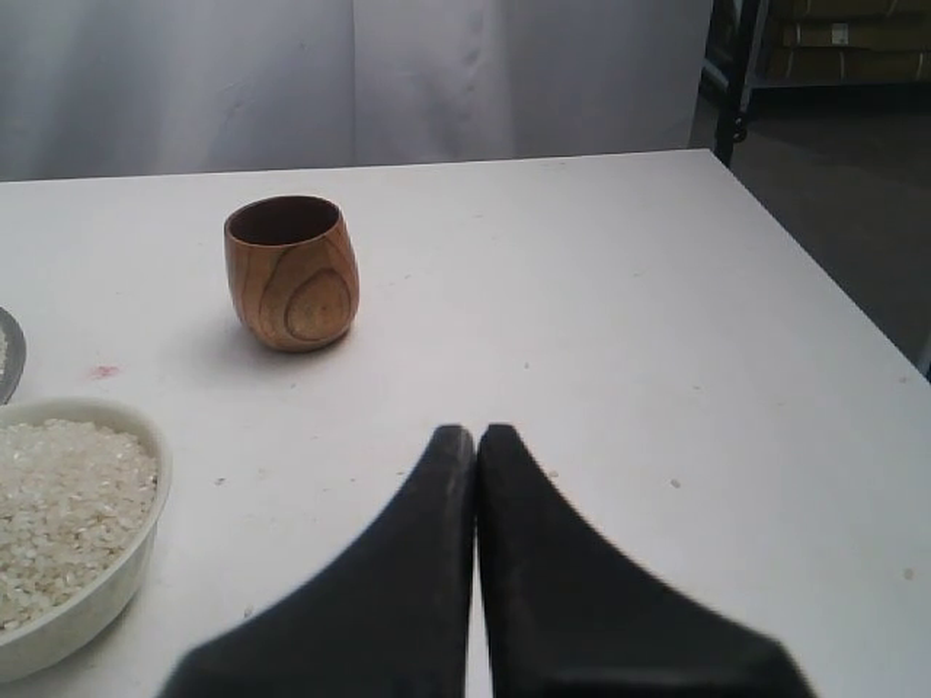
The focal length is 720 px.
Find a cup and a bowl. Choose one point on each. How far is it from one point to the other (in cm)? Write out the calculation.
Cup: pixel (293, 272), depth: about 39.5 cm
Bowl: pixel (31, 647), depth: about 23.7 cm
Difference in the image plane: about 14.2 cm
Depth difference = 39.5 - 23.7 = 15.8 cm
Straight-line distance = sqrt(difference in the image plane^2 + depth difference^2) = sqrt(14.2^2 + 15.8^2) = 21.2 cm
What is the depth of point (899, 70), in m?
3.13
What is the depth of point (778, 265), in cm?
52.1
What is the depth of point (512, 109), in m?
0.85
